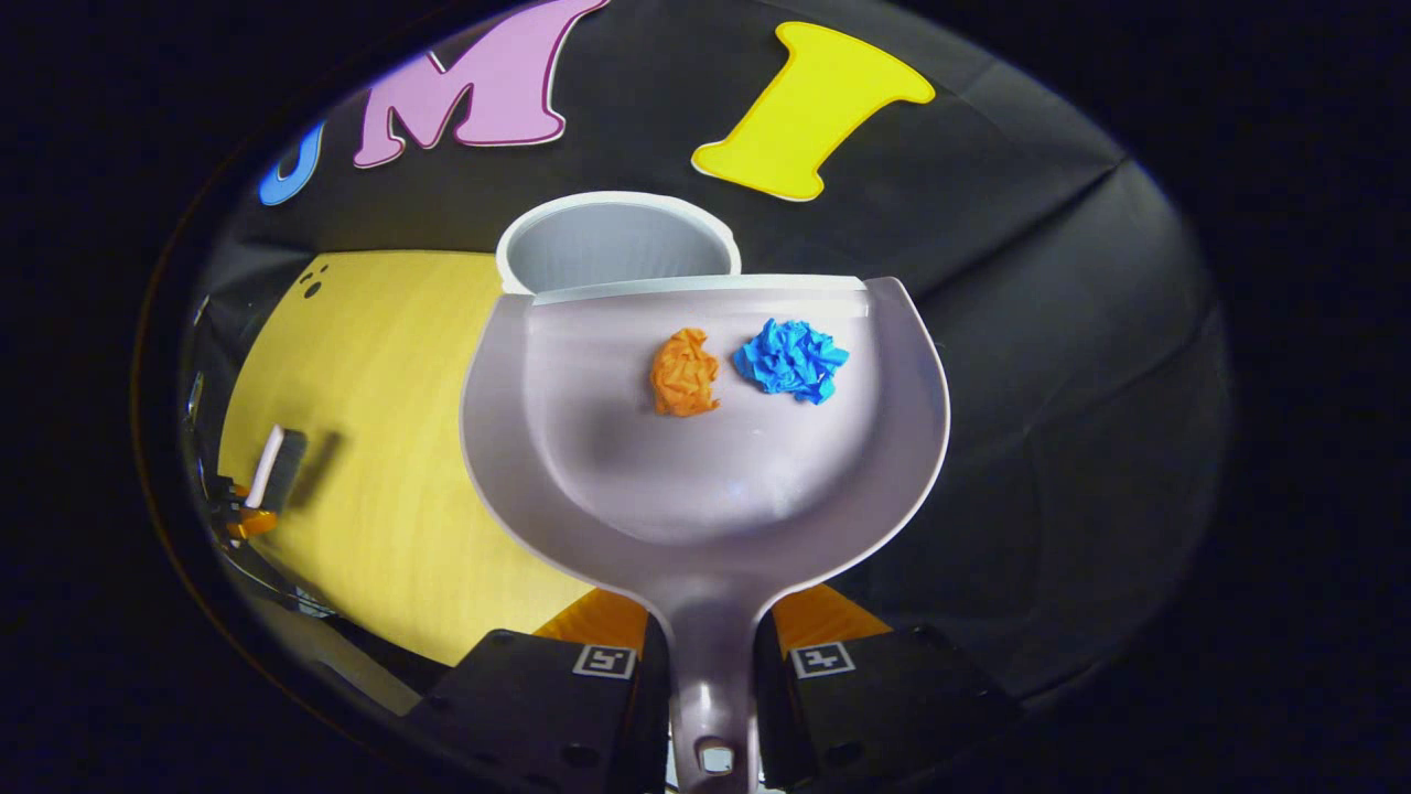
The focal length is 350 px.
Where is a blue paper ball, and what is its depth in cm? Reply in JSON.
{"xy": [790, 358], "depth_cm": 16.4}
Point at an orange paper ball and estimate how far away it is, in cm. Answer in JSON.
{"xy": [682, 373], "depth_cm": 16.4}
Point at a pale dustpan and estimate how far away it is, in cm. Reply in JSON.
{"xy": [617, 441], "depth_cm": 16.8}
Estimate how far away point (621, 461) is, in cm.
16.5
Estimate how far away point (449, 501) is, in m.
0.332
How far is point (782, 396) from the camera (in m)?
0.172
